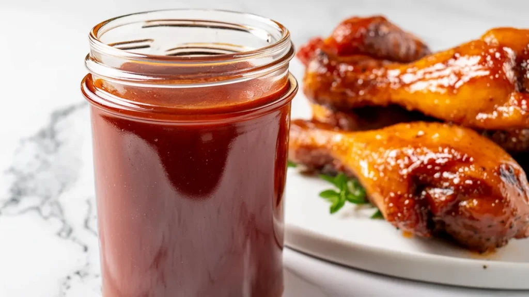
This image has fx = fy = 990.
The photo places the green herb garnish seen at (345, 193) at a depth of 43.7 centimeters.
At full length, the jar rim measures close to 6.3 centimeters.
